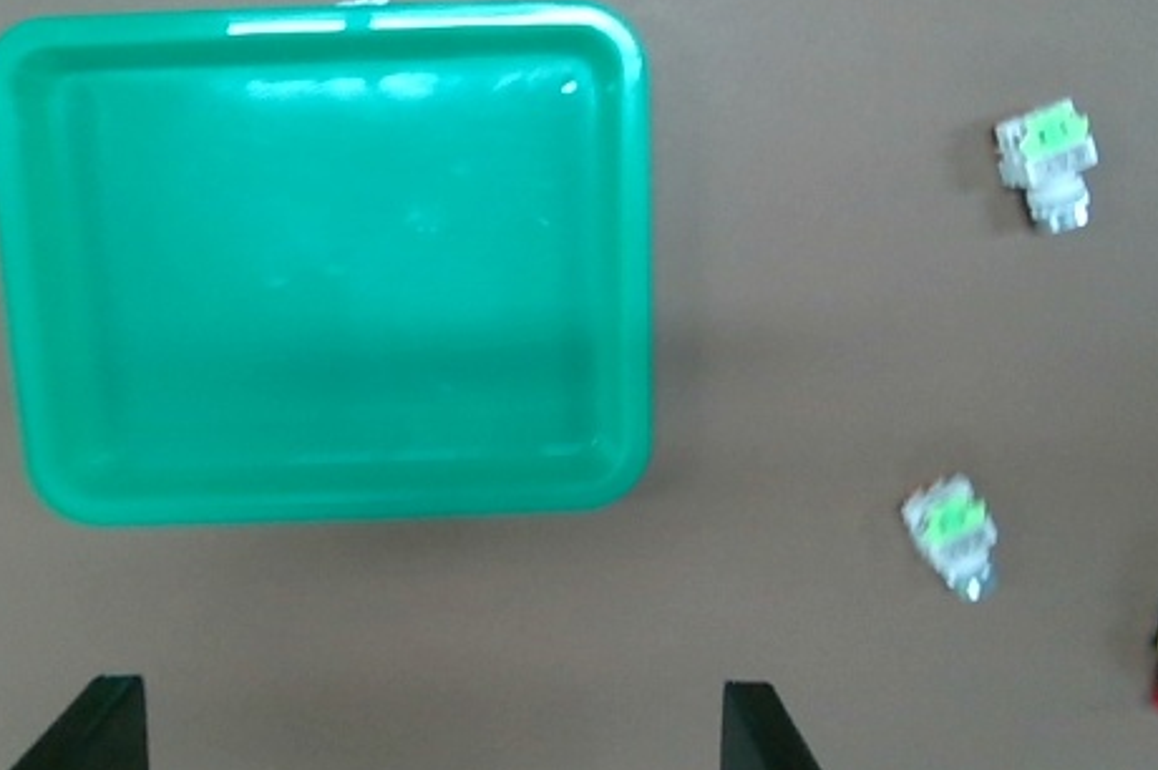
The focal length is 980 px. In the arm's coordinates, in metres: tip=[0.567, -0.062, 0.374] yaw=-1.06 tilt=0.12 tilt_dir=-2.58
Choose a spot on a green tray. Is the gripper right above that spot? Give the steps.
Green tray: pixel (11, 222)
Where the gripper would land: (475, 304)
Gap right in the picture ~ -0.233 m
Gap up in the picture ~ 0.054 m
Picture right, in the arm's axes = (cos(yaw), sin(yaw)) = (cos(-1.06), sin(-1.06)) = (0.489, -0.872)
Picture up, in the arm's axes = (-sin(yaw), cos(yaw)) = (0.872, 0.489)
Move = gap right * picture right + gap up * picture up = -0.233 * (0.489, -0.872) + 0.054 * (0.872, 0.489) = (-0.067, 0.230) m
Goal = tip + move = (0.567, -0.062) + (-0.067, 0.230) = (0.500, 0.168) m
Distance to move = sqrt((-0.067)**2 + 0.230**2) = 0.240 m
Lined up (within 0.02 m)? 0.240 >= 0.02, so no
